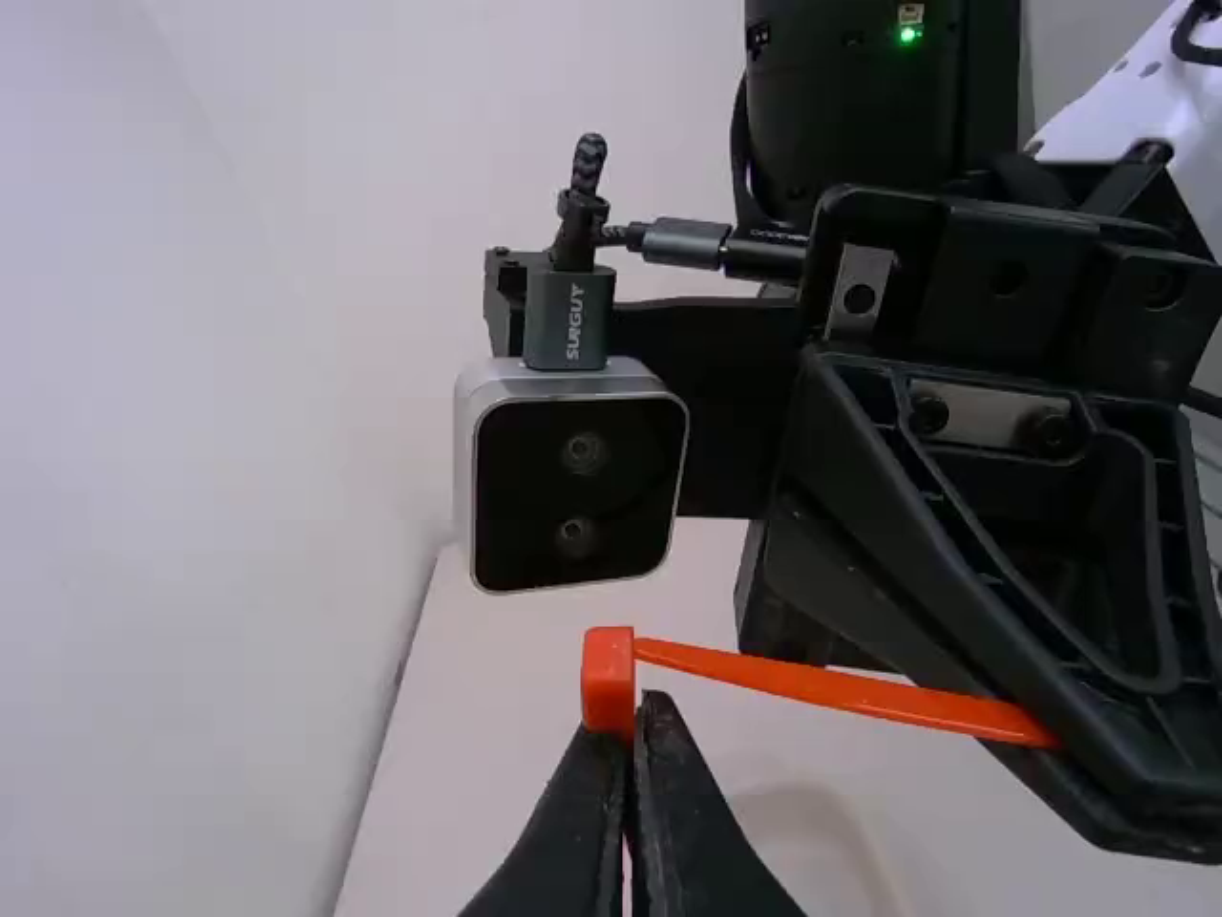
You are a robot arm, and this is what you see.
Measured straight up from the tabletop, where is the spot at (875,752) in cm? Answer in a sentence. Relative to the tabletop, the height of the spot at (875,752) is 0.0 centimeters.
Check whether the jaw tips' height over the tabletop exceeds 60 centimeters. no
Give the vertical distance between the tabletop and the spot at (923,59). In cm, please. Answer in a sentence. Relative to the tabletop, the height of the spot at (923,59) is 44.0 centimeters.
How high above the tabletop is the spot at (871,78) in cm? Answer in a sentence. Measured up from the tabletop, the spot at (871,78) is at 43.9 centimeters.
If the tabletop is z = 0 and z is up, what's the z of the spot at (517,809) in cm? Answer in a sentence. Measured up from the tabletop, the spot at (517,809) is at 0.0 centimeters.
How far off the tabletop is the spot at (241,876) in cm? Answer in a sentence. Relative to the tabletop, the height of the spot at (241,876) is 8.1 centimeters.
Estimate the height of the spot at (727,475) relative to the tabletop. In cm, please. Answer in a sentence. Relative to the tabletop, the height of the spot at (727,475) is 37.6 centimeters.
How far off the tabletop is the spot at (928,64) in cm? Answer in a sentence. Measured up from the tabletop, the spot at (928,64) is at 43.8 centimeters.
